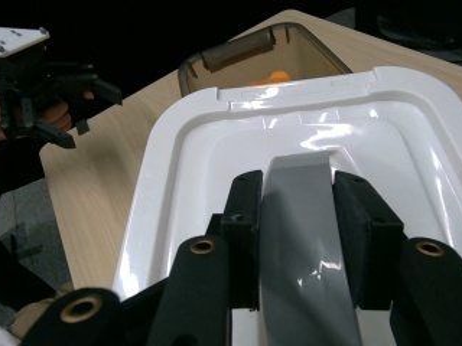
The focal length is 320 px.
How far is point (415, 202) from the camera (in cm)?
12.5
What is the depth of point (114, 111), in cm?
60.5
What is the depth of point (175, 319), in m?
0.048
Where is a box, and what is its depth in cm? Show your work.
Location: (280, 49)
Edge pixels: (181, 66), (325, 46)
Apparent span = √((325 − 181)² + (66 − 46)²) = 145 px
True span ≈ 17.6 cm
Distance = focal length × true span ÷ apparent span = 320 × 17.6 ÷ 145 = 38.8 cm
